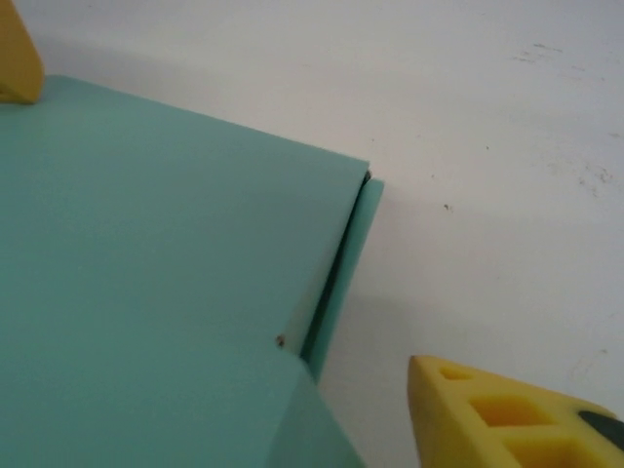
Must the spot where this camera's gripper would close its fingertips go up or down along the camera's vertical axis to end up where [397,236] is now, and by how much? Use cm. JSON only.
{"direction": "up", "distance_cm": 3.4}

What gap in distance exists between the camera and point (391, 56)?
10.27 inches

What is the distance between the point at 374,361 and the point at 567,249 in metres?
0.113

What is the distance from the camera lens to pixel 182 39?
0.816 feet

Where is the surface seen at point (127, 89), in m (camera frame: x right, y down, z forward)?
(-0.106, -0.082, 0.215)

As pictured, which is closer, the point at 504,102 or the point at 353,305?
the point at 353,305

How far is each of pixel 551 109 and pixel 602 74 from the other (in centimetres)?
7.2

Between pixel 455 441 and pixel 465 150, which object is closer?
pixel 455 441

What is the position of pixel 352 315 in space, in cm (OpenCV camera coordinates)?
(1.5, 3.2, 15.0)

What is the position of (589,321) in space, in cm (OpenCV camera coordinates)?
(11.6, 3.7, 15.9)

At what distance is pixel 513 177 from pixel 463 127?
0.043 m

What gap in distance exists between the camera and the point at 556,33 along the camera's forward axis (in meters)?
0.302

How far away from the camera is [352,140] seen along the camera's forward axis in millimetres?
208

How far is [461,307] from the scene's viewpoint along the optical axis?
6.18 inches

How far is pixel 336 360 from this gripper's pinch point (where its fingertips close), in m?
0.048

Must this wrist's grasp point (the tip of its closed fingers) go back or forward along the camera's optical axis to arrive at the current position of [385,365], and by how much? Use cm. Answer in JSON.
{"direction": "forward", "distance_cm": 4.7}

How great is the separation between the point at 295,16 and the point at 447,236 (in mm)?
206

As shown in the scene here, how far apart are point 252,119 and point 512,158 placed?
147mm

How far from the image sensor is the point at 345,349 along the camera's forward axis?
5.60 inches

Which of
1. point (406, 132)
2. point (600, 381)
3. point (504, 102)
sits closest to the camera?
point (600, 381)

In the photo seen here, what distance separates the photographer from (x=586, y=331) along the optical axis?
0.511ft

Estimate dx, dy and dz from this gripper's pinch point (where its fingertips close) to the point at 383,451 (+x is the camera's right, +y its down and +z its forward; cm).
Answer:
(2.2, 3.6, 3.0)

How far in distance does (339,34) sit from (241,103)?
105mm

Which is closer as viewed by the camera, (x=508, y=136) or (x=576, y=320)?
(x=576, y=320)

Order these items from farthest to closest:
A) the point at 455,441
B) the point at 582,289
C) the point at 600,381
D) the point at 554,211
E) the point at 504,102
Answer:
1. the point at 504,102
2. the point at 554,211
3. the point at 582,289
4. the point at 600,381
5. the point at 455,441

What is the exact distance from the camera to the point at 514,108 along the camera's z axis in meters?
0.240

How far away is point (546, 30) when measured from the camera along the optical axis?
30.3cm
